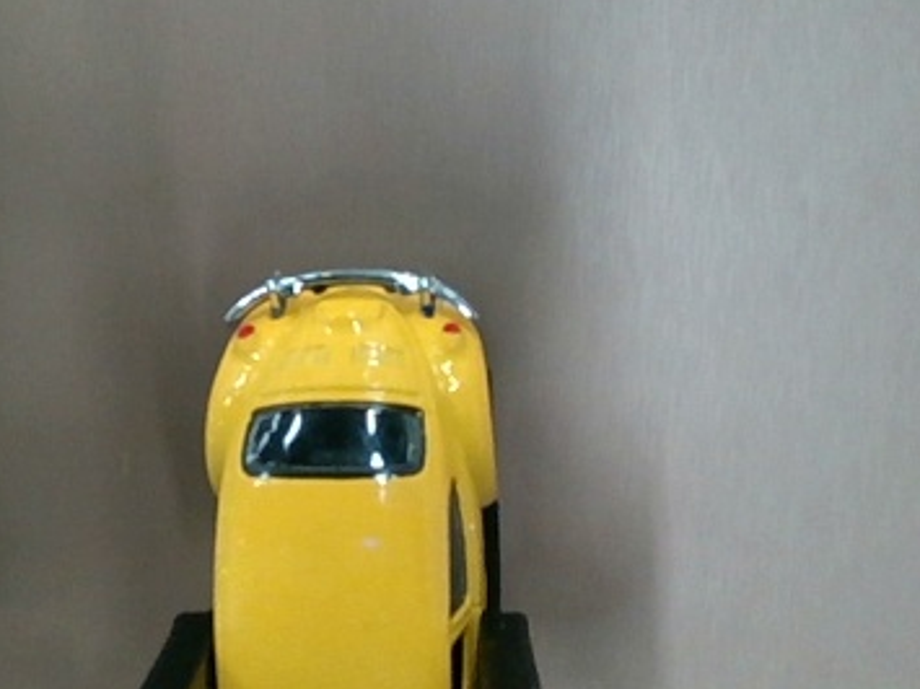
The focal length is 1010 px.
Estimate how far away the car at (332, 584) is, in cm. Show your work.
Actual size ≈ 3.9 cm
Opposite edges: (216, 584), (491, 584)
Apparent size = 491 - 216 = 275 px
Depth = focal length * actual size / apparent size = 1010 * 3.9 / 275 = 14.3 cm
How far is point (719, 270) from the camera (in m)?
0.164
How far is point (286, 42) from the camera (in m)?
0.166
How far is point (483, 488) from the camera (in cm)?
15.3
